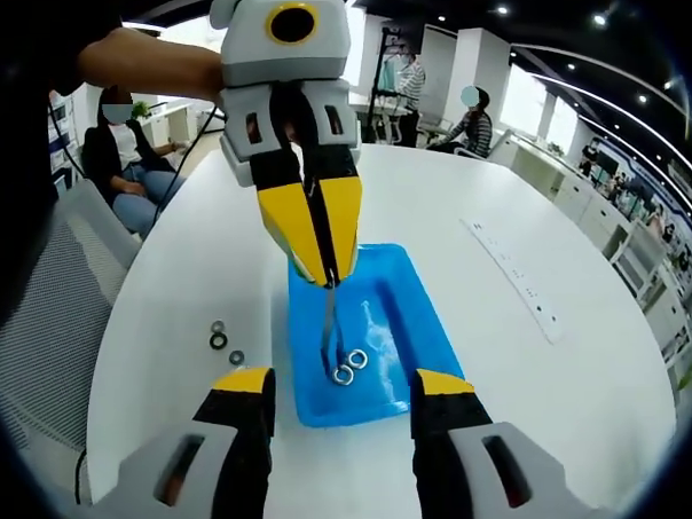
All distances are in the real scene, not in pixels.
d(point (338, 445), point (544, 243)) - 22 inches
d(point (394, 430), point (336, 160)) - 8 inches
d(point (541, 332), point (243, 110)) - 16 inches
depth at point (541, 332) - 10 inches
